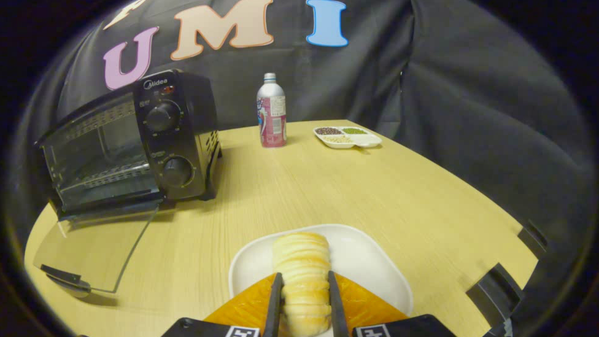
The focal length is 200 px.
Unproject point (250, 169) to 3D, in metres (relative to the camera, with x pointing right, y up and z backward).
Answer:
(-0.090, -0.001, -0.366)

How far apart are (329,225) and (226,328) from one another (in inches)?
6.44

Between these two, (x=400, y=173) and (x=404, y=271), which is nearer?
(x=404, y=271)

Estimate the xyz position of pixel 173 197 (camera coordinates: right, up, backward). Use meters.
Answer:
(-0.173, -0.038, -0.235)

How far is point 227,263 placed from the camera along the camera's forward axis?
0.575 feet

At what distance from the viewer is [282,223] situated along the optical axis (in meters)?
0.23

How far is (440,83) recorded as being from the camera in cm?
58.2

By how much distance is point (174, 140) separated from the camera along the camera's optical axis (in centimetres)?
20.3

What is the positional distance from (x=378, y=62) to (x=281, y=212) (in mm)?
805

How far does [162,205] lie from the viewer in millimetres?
252

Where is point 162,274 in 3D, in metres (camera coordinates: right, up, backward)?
(-0.151, -0.122, -0.149)

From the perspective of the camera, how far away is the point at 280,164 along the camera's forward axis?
1.250 feet

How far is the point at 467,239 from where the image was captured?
186 millimetres

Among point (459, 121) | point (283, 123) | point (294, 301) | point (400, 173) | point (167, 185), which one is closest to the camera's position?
point (294, 301)

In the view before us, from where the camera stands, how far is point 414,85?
692mm

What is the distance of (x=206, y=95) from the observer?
11.79 inches

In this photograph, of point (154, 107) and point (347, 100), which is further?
point (347, 100)

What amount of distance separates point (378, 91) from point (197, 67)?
71.0 centimetres

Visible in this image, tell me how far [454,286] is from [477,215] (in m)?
0.18

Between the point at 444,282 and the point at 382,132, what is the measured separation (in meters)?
0.82

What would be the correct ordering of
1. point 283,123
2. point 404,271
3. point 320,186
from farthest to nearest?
point 283,123 → point 320,186 → point 404,271

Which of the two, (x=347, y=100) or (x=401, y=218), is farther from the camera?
(x=347, y=100)

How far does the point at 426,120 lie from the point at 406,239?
70.9cm
